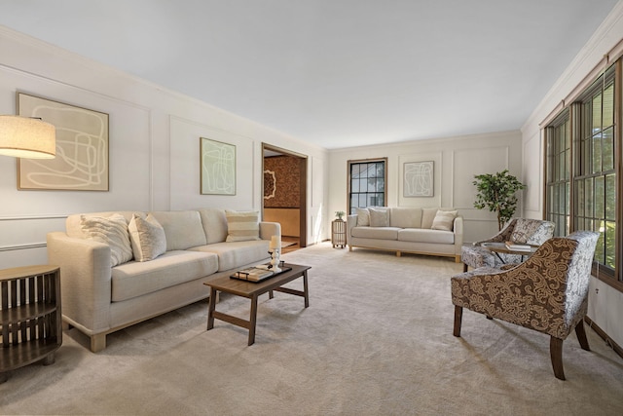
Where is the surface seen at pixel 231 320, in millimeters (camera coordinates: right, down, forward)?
(-628, 876, 2236)

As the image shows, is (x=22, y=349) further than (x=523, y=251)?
No

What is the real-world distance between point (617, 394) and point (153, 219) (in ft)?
12.2

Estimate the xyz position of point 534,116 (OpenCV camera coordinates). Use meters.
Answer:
(3.48, -1.43, 4.45)

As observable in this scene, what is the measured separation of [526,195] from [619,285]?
3.75 metres

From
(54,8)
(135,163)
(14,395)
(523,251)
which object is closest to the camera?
(14,395)

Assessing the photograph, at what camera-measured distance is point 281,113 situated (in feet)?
14.5

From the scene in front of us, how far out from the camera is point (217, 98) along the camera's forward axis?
3820 millimetres

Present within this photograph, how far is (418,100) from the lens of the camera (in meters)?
3.87

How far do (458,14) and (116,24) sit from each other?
2.57 metres

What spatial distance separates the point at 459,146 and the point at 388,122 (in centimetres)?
214

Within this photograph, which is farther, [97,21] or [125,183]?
[125,183]

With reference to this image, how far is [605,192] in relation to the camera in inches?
93.3

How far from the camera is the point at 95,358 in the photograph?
1901 millimetres

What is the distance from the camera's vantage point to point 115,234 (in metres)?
2.47

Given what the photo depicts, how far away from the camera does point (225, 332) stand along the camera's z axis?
230cm

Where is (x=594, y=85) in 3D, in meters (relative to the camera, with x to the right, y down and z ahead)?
(2.49, -1.08, 2.52)

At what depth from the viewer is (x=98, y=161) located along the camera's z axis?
287cm

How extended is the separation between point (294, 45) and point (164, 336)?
8.62 ft

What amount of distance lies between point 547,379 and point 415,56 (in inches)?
105

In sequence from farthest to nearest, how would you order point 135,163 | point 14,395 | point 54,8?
1. point 135,163
2. point 54,8
3. point 14,395

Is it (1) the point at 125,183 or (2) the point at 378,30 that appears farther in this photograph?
(1) the point at 125,183

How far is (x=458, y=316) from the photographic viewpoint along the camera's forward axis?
223 cm
